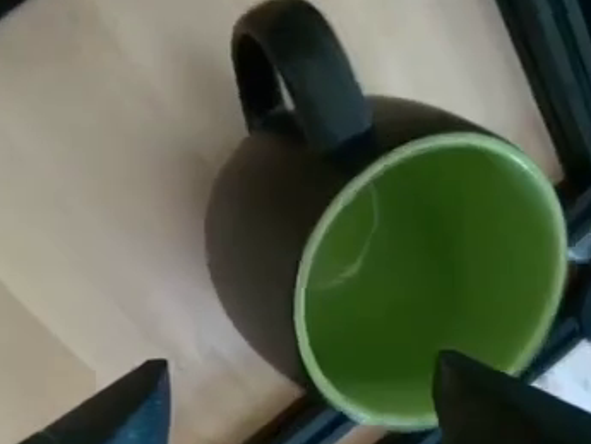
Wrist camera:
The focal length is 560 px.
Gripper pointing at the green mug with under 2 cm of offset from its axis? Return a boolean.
false
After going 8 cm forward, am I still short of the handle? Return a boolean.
false
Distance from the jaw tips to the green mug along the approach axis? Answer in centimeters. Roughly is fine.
11
